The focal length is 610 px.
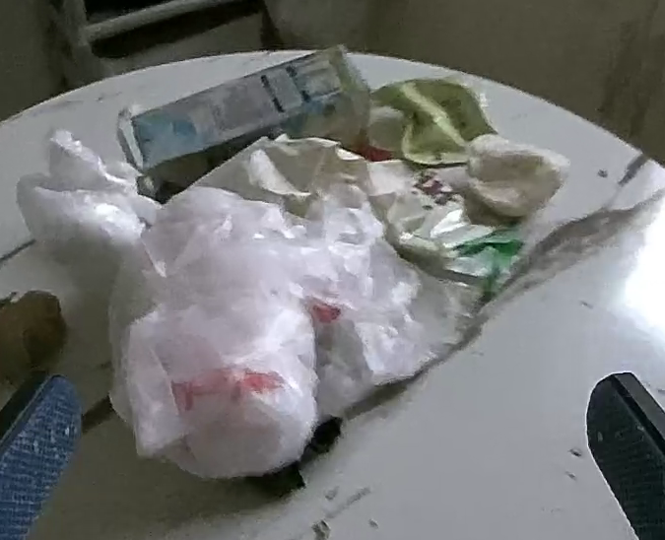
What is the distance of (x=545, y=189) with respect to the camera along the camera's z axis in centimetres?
31.7

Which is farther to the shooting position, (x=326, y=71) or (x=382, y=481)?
(x=326, y=71)

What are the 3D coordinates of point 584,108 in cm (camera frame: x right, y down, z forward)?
(34.5, -21.3, 75.6)

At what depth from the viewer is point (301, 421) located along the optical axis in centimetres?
17.4

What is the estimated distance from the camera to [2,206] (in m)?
0.330

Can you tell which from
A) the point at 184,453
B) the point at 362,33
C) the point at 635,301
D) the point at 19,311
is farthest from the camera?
the point at 362,33

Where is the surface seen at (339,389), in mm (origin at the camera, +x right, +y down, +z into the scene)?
(2, 42, 212)

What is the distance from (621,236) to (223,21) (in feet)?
2.601

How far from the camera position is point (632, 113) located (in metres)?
0.700

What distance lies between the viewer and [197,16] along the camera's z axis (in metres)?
0.889

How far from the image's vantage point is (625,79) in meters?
0.685

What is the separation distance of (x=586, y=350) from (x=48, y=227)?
9.60 inches

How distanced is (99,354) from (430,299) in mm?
150

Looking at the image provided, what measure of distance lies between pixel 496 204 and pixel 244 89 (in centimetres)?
14.6

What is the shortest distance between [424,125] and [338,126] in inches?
3.17

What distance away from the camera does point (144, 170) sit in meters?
0.288

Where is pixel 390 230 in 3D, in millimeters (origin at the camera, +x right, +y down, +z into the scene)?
(27, -18, 280)

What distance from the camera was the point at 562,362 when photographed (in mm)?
266

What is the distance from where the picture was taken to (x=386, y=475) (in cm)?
23.0

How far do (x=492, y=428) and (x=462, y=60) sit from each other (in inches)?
30.15

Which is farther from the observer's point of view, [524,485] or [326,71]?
[326,71]

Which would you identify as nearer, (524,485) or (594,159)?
(524,485)

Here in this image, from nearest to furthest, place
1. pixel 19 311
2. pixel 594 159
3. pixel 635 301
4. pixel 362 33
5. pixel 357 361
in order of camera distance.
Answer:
1. pixel 357 361
2. pixel 19 311
3. pixel 635 301
4. pixel 594 159
5. pixel 362 33
